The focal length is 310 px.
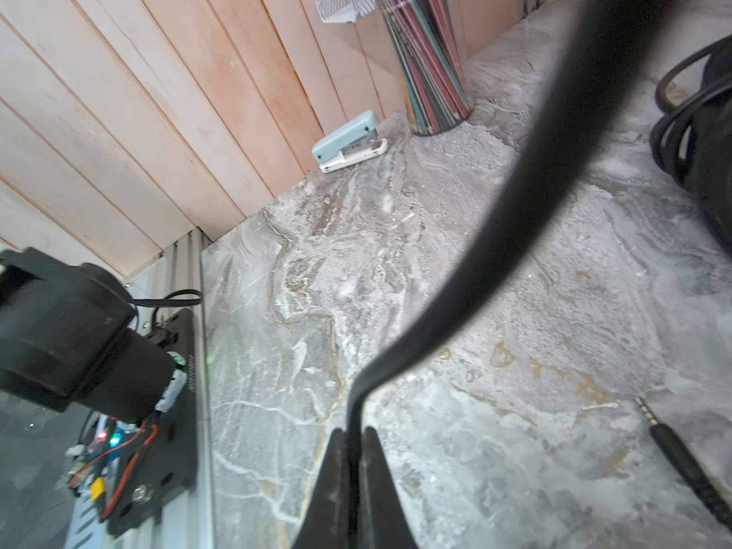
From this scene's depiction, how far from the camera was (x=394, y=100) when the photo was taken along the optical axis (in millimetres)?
579

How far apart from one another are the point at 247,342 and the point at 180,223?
34.2 cm

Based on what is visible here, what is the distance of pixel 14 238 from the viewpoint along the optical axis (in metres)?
0.426

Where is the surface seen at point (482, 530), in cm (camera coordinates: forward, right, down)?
(14.9, 5.4, 11.2)

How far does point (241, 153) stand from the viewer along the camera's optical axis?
1.672 feet

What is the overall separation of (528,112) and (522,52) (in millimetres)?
171

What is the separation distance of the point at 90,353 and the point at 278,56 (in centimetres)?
45.9

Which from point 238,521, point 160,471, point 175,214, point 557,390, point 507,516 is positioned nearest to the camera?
point 507,516

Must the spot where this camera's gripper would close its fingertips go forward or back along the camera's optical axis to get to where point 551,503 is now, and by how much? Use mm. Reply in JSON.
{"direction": "forward", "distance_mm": 51}

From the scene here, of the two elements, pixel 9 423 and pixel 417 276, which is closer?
pixel 417 276

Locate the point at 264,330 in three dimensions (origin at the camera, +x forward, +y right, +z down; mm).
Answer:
(294, -99, 51)

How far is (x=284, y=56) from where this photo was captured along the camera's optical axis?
1.545ft

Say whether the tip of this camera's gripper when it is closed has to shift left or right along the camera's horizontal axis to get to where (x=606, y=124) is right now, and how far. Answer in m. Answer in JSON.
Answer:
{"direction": "right", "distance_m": 0.036}

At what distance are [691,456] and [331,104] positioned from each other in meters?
0.567

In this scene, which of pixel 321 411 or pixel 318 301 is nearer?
pixel 321 411

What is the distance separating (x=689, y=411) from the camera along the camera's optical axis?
0.149m

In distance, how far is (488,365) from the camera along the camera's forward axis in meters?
0.194

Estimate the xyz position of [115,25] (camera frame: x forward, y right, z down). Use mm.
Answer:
(373, -323, -300)

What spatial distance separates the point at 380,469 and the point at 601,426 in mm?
140

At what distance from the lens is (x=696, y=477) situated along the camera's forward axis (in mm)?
134

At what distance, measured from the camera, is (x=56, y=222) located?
1.444 ft

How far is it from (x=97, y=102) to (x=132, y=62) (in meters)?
0.071

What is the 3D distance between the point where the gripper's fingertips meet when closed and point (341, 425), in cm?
12.0

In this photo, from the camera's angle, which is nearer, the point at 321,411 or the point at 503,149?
the point at 321,411

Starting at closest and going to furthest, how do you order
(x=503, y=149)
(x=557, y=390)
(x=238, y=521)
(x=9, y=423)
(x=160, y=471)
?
(x=557, y=390)
(x=238, y=521)
(x=160, y=471)
(x=503, y=149)
(x=9, y=423)

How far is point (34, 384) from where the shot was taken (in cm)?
18.2

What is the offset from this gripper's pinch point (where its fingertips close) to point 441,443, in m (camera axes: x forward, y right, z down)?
(0.082, 0.048, 0.041)
